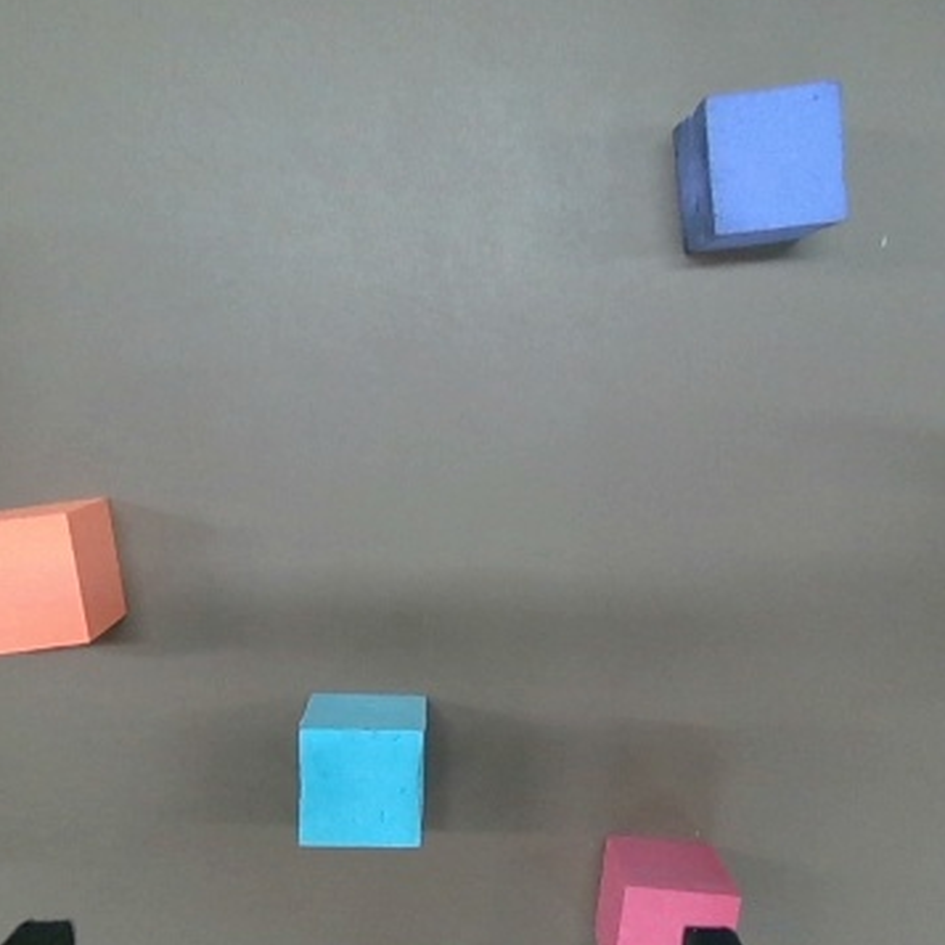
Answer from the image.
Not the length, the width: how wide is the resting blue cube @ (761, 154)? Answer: Something like 7.2cm.
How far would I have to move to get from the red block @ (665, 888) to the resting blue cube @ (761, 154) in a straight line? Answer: Close to 34.5cm.
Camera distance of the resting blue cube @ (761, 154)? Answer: I'd estimate 44.3cm.
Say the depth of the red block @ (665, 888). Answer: Estimated at 50.6cm.
